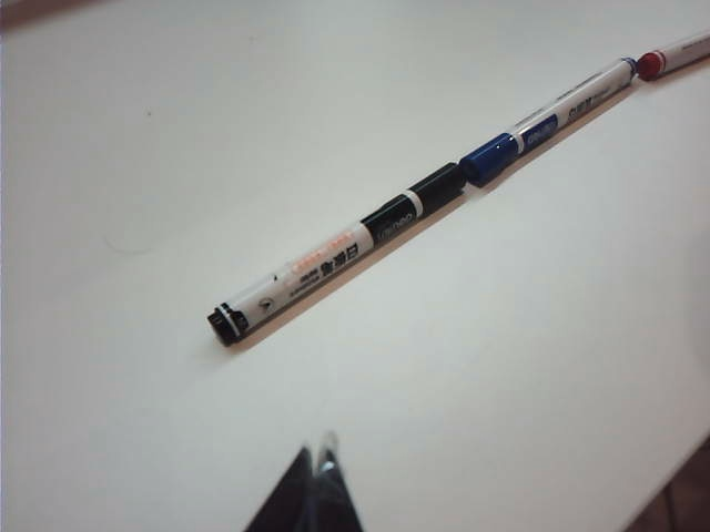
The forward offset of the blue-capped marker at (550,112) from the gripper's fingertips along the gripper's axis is 22.1 centimeters.
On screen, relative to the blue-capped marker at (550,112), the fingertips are lower.
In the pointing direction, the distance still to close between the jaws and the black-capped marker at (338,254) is 13.5 centimeters.
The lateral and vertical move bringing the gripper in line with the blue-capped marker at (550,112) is 10.9 centimeters right and 1.9 centimeters up.
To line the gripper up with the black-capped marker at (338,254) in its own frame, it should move 0.4 centimeters left and 2.5 centimeters down.
